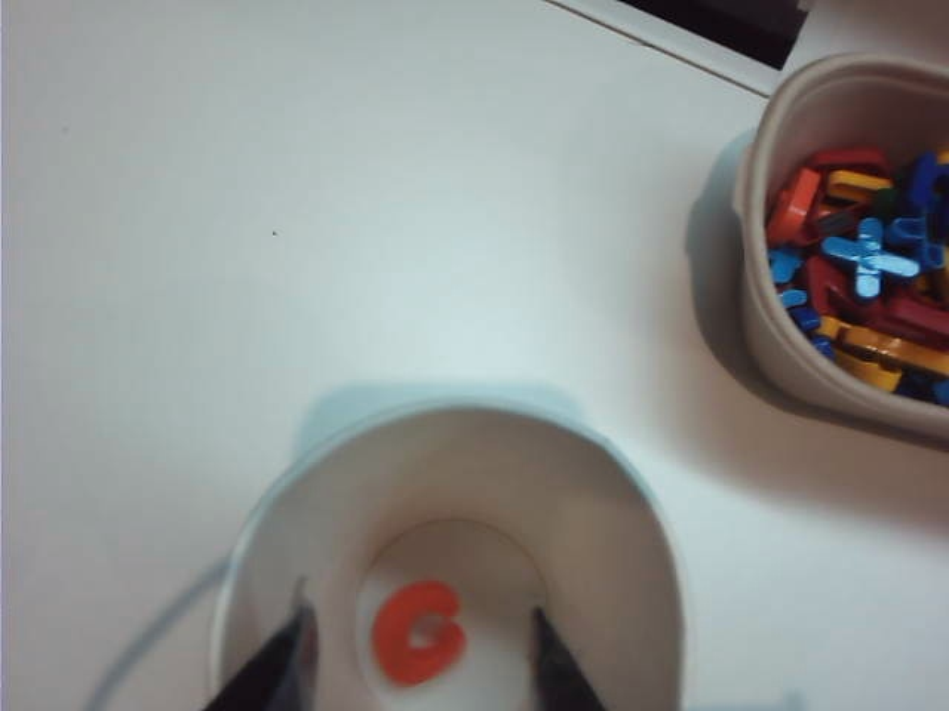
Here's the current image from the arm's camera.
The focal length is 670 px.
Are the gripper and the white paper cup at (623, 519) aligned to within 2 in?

yes

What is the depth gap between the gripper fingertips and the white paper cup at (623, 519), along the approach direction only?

2.4 cm

